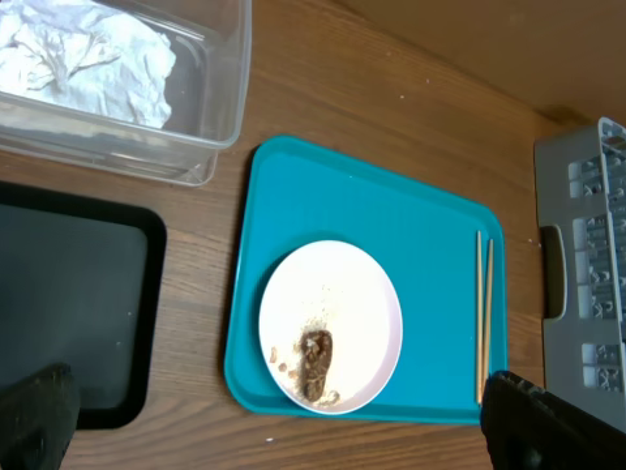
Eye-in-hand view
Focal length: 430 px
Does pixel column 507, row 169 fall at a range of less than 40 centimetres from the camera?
No
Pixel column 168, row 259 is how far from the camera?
41 centimetres
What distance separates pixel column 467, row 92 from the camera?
71 centimetres
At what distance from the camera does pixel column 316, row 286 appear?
48 centimetres
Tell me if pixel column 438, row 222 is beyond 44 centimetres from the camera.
Yes
